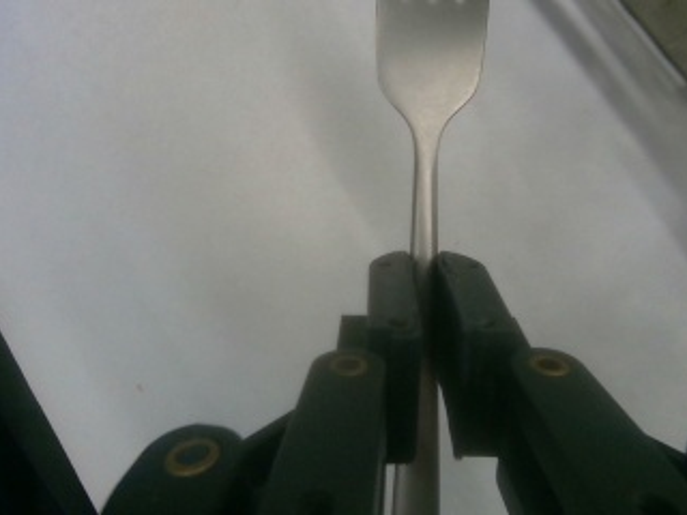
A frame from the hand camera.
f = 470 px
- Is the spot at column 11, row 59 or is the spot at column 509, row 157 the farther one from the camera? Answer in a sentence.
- Given the spot at column 11, row 59 and the spot at column 509, row 157, the farther one from the lens is the spot at column 11, row 59.
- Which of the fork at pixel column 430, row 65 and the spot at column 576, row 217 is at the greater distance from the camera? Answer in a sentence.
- Between the fork at pixel column 430, row 65 and the spot at column 576, row 217, the greater distance from the camera belongs to the spot at column 576, row 217.
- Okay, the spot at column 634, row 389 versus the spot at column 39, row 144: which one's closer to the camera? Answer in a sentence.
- Measured from the camera, the closer of the spot at column 634, row 389 and the spot at column 39, row 144 is the spot at column 634, row 389.
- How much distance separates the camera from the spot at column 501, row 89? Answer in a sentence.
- The depth of the spot at column 501, row 89 is 6.2 inches.
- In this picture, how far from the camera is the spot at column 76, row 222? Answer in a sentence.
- The camera depth at the spot at column 76, row 222 is 7.0 inches.
